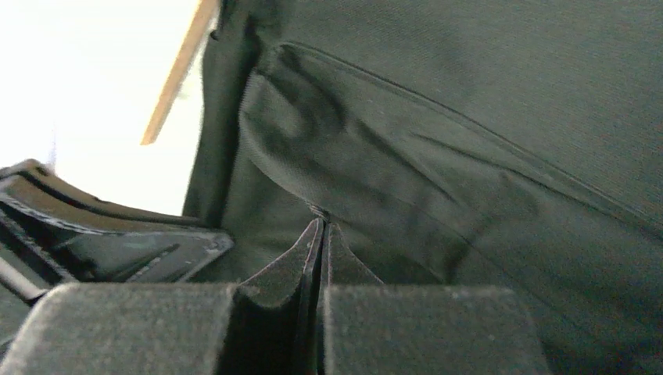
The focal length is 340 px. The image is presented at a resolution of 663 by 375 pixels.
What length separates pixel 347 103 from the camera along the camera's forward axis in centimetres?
18.4

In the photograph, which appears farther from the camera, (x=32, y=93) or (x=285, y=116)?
(x=32, y=93)

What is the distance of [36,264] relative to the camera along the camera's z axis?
16.3 centimetres

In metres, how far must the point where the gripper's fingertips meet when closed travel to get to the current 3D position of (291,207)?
0.07

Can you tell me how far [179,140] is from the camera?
302 millimetres

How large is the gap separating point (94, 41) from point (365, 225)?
14.37 inches

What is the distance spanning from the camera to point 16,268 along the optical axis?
0.15 m

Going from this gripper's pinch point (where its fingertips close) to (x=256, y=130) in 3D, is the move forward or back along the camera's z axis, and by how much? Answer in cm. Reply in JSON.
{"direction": "forward", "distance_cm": 5.5}

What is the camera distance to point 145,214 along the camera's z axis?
0.705ft

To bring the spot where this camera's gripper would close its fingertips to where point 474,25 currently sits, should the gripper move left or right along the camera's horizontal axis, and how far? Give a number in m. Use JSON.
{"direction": "right", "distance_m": 0.064}

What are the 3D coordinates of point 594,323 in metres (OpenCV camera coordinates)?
(0.096, 0.051, 0.126)

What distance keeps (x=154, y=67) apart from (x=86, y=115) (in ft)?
0.60

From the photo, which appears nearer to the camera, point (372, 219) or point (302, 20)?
point (372, 219)

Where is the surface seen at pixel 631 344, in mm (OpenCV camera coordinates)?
(106, 57, 121)

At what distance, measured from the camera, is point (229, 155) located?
0.23 m

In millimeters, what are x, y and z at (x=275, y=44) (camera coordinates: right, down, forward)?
(-39, -88, 212)

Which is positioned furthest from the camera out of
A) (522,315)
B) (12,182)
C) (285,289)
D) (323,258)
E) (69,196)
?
(69,196)

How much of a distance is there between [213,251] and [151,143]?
0.16m

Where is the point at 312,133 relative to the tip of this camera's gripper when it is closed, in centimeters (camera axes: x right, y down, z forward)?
(-0.8, -4.8, 3.9)

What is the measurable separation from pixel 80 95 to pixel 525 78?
47.5cm

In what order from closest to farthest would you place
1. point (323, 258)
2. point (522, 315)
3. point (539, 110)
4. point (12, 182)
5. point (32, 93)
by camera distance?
point (522, 315) → point (323, 258) → point (539, 110) → point (12, 182) → point (32, 93)

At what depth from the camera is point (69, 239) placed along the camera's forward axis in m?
0.18

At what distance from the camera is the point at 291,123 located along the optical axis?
195mm

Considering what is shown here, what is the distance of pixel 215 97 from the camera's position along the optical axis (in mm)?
230

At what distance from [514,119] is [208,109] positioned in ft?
0.63

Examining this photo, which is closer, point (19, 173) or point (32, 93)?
point (19, 173)
